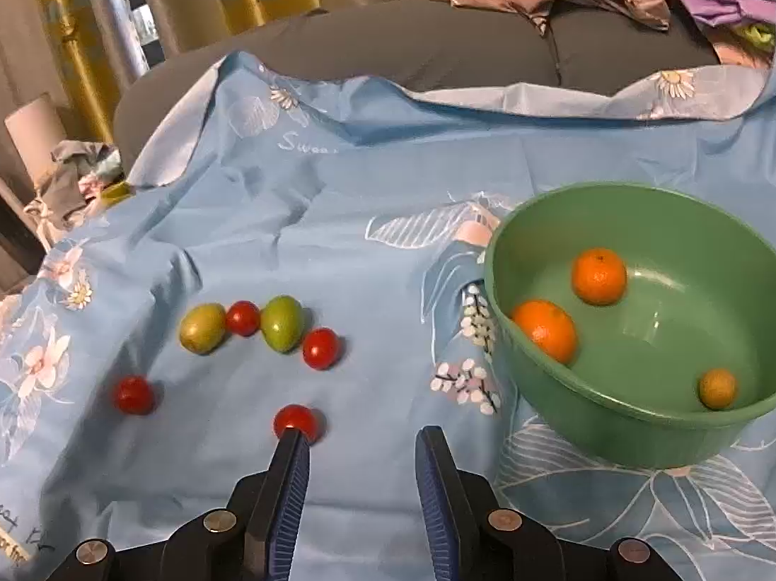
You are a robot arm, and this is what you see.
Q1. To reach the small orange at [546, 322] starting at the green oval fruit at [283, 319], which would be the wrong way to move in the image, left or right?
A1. left

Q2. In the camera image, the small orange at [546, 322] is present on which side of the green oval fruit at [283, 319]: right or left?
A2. right

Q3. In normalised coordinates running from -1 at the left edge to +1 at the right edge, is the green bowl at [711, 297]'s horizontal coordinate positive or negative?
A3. positive

